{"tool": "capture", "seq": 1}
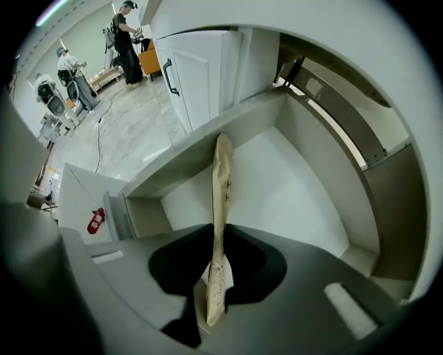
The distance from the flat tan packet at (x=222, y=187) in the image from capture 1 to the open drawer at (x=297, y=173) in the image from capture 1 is 94 mm.
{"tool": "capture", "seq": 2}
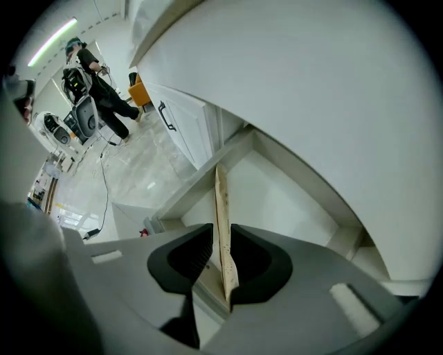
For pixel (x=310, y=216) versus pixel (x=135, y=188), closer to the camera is pixel (x=310, y=216).
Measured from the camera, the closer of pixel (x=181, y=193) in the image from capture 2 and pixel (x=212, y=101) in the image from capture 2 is pixel (x=212, y=101) in the image from capture 2.
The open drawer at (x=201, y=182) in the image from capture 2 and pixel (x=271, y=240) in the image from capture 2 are 119 mm apart.
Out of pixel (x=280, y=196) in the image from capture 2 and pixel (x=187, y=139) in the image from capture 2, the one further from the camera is pixel (x=187, y=139) in the image from capture 2.
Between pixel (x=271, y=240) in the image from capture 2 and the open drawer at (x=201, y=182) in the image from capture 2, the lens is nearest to pixel (x=271, y=240) in the image from capture 2.
